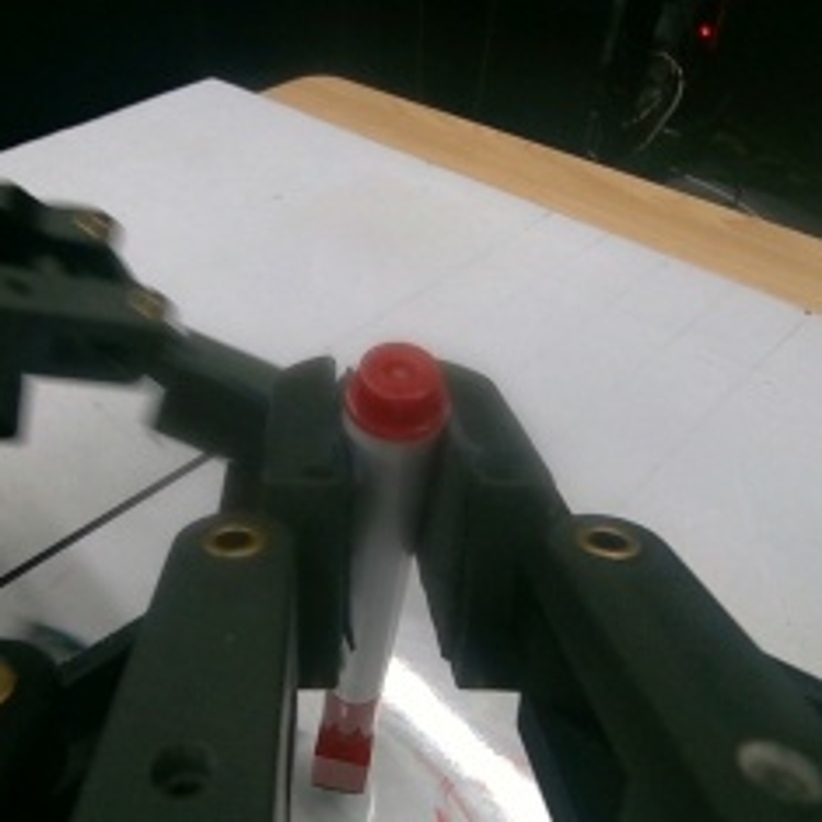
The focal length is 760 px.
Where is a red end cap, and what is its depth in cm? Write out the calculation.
Location: (393, 390)
Edge pixels: (348, 391), (445, 391)
Apparent size = 445 - 348 = 97 px
Real size ≈ 1.1 cm
Depth = focal length * real size / apparent size = 760 * 1.1 / 97 = 8.6 cm
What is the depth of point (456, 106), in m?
1.417
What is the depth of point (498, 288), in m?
0.322
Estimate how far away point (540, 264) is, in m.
0.334
